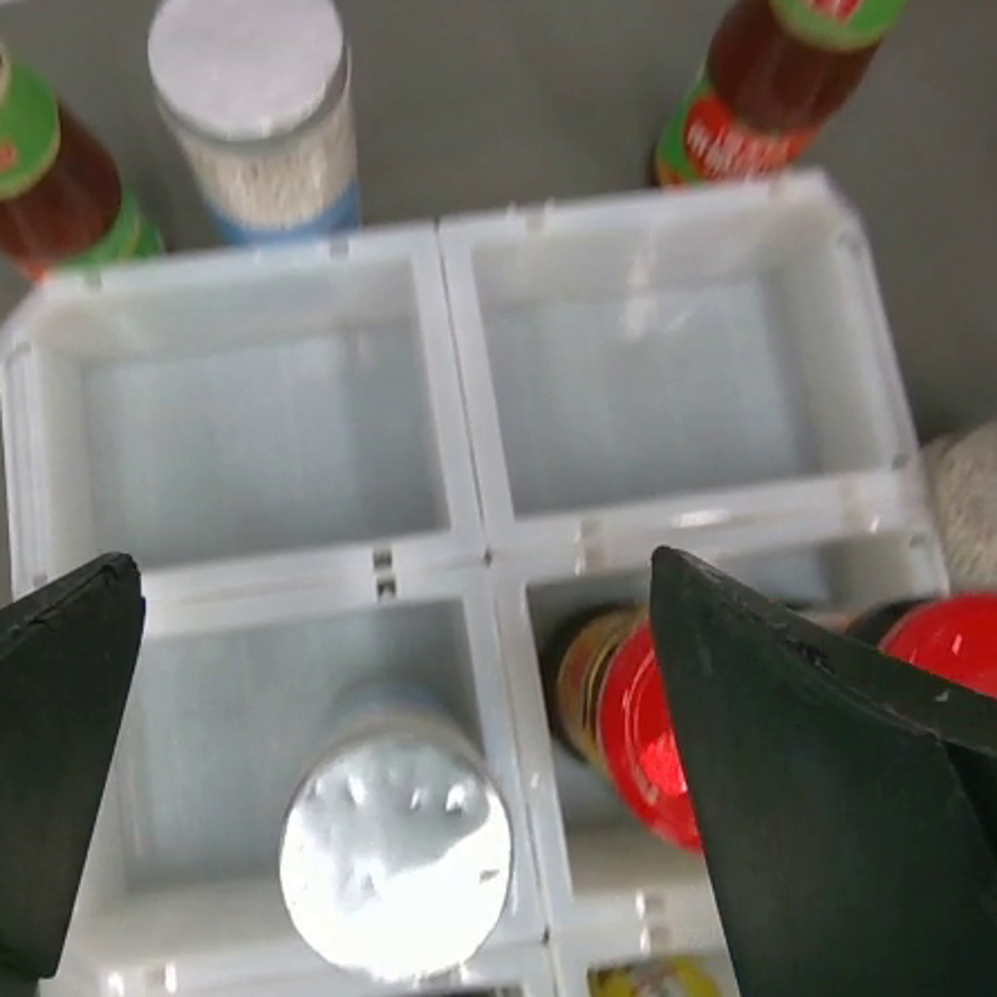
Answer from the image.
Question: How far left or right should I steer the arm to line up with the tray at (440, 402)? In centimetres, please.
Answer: right 1.7 centimetres

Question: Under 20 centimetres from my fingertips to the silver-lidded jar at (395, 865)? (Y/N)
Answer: Y

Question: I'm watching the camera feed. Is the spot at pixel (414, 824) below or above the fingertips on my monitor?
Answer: below

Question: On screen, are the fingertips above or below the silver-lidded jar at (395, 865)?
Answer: above

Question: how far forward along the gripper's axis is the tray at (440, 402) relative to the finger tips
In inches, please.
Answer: roughly 5.1 inches

